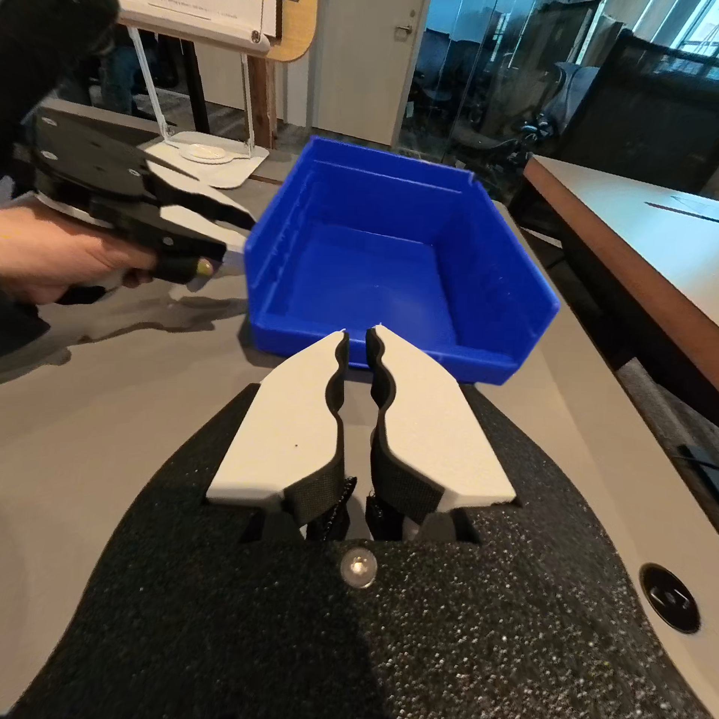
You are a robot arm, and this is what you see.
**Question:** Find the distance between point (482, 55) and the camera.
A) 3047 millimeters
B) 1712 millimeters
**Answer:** A

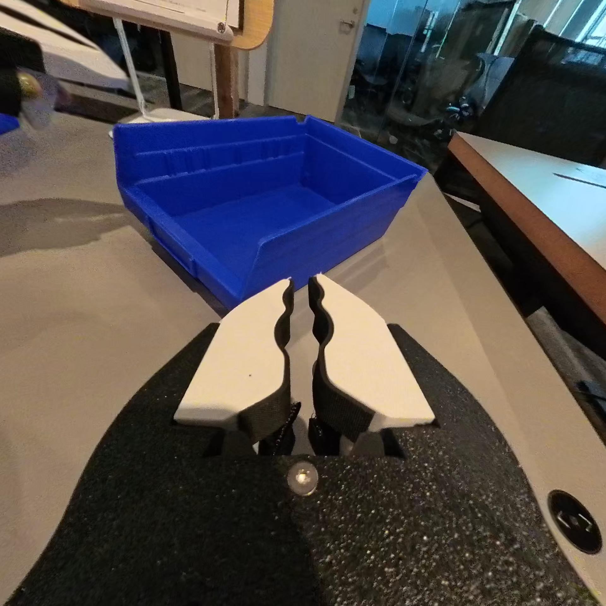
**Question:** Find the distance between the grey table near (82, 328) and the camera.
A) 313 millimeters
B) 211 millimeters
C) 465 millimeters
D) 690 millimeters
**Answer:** B

